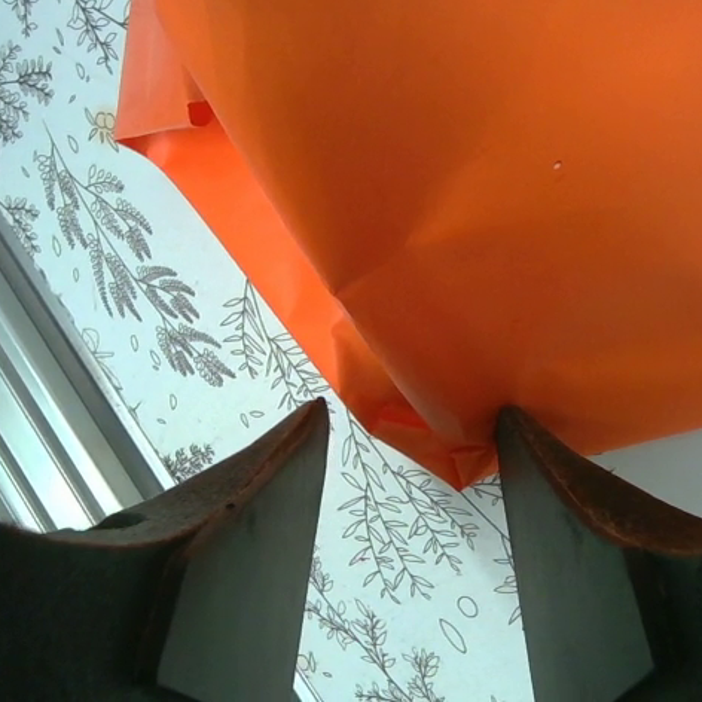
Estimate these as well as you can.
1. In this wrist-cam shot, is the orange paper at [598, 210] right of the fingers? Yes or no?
Yes.
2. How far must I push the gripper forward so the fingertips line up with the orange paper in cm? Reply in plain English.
0.6 centimetres from the fingertips.
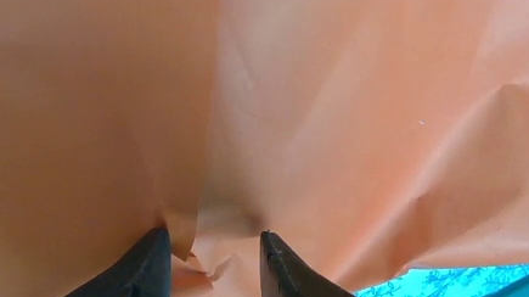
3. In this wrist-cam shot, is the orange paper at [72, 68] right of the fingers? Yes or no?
No.
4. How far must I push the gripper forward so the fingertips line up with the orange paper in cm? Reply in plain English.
0.9 centimetres from the fingertips.
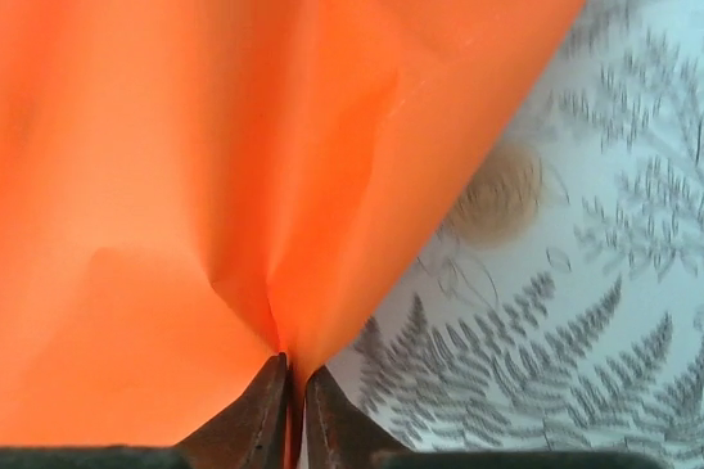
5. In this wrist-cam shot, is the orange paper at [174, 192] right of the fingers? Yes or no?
No.
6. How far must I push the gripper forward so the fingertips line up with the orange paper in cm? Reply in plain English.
6.9 centimetres from the fingertips.
